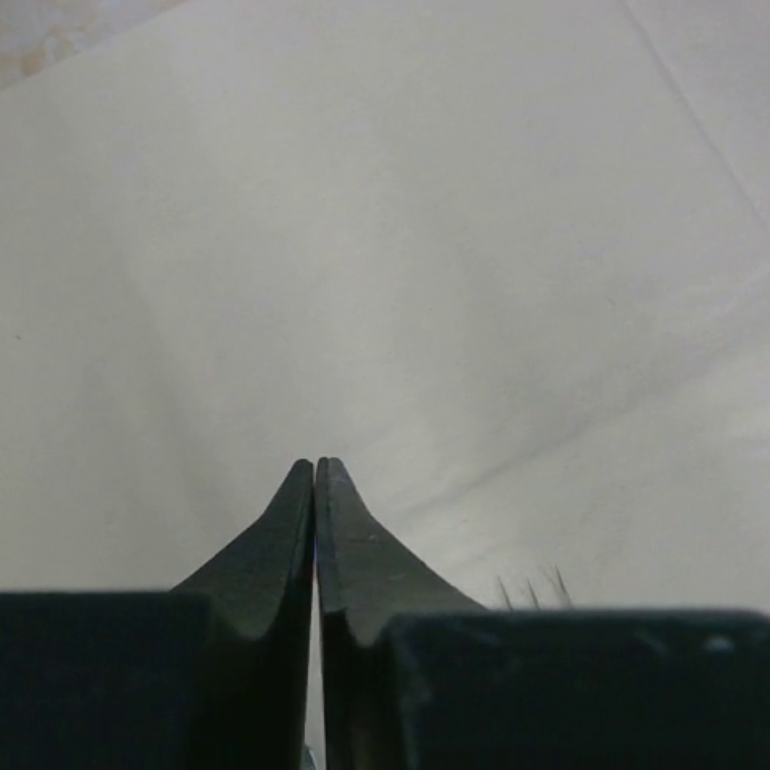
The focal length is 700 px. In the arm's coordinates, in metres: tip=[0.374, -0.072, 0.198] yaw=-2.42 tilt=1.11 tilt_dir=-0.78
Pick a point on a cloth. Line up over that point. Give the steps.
Cloth: at (533, 252)
Going straight down, the gripper lands at: (362, 517)
Offset right in the picture ≈ 0.083 m
Offset up in the picture ≈ 0.124 m
Picture right, in the arm's axes = (cos(yaw), sin(yaw)) = (cos(-2.42), sin(-2.42)) = (-0.751, -0.661)
Picture up, in the arm's axes = (-sin(yaw), cos(yaw)) = (0.661, -0.751)
Move = offset right × picture right + offset up × picture up = 0.083 × (-0.751, -0.661) + 0.124 × (0.661, -0.751) = (0.020, -0.148) m
Target = tip + move = (0.374, -0.072) + (0.020, -0.148) = (0.394, -0.220) m
Distance to move = √(0.020² + (-0.148)²) = 0.149 m
Lined up before moving (within 0.02 m)? 0.149 ≥ 0.02, so no
